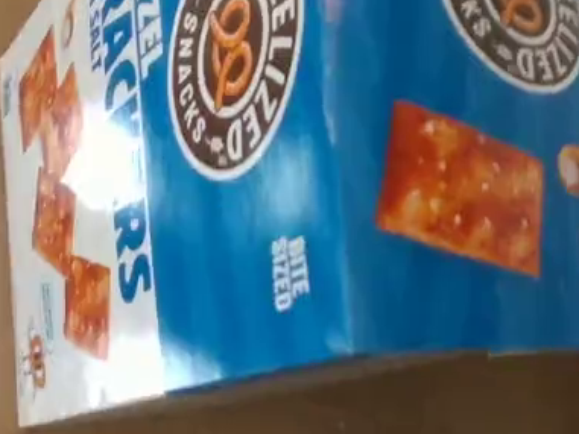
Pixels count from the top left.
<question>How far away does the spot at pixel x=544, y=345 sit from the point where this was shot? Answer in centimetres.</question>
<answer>16.3 cm</answer>
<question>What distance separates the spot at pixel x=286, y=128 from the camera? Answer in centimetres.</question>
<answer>17.4 cm</answer>
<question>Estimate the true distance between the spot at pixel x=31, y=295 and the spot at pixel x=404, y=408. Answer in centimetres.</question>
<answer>18.1 cm</answer>
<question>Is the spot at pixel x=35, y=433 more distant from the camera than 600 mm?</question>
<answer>no</answer>
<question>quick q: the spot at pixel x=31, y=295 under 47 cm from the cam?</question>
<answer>yes</answer>
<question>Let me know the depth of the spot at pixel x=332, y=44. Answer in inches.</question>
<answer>6.5 in</answer>
